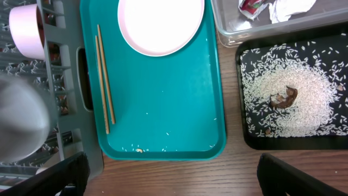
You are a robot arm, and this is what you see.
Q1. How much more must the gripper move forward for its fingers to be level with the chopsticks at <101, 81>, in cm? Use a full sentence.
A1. Along the gripper's pointing direction, the chopsticks at <101, 81> lies ahead of the fingertips by 33.0 centimetres.

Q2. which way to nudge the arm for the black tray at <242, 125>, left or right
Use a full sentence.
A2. Horizontally, the black tray at <242, 125> is offset from the gripper to the right.

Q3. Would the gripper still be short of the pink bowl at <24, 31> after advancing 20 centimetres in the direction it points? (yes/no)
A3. Yes.

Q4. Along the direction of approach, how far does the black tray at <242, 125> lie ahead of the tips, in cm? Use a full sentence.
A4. Measured along the approach axis, the fingertips are short of the black tray at <242, 125> by 21.3 centimetres.

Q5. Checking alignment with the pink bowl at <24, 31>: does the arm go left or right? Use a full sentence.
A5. Relative to the gripper, the pink bowl at <24, 31> is on the left.

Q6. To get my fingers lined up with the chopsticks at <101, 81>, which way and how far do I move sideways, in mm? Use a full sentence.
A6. The horizontal offset in the image from the tool tip to the chopsticks at <101, 81> is 173 millimetres left.

